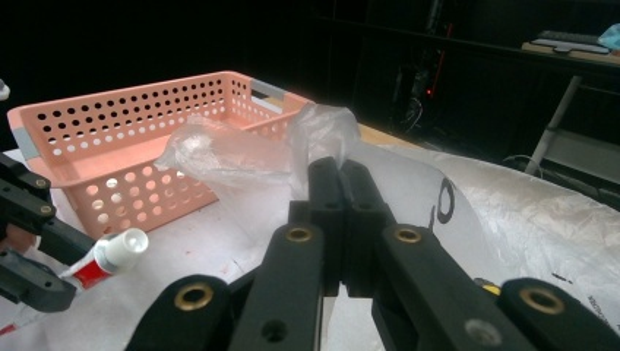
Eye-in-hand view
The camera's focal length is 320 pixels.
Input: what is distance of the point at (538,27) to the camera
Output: 5.0 ft.
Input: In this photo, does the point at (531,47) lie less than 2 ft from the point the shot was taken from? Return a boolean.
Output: False
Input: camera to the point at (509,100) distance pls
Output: 5.1 ft.
